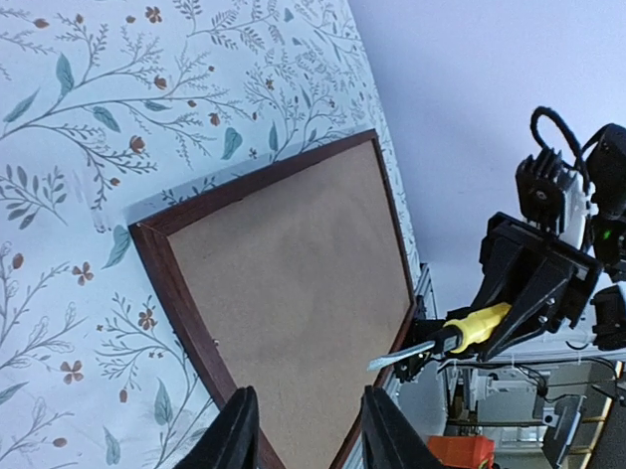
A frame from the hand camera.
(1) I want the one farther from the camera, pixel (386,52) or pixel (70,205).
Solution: pixel (386,52)
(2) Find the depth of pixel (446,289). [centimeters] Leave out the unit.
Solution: 77.4
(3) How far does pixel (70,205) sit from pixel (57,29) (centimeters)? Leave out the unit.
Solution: 11.2
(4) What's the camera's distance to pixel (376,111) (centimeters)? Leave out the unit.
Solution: 59.4
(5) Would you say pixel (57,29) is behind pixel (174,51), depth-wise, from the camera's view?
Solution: No
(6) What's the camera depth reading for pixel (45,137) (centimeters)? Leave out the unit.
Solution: 13.9
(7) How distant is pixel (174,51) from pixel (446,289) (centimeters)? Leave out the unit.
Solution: 75.3
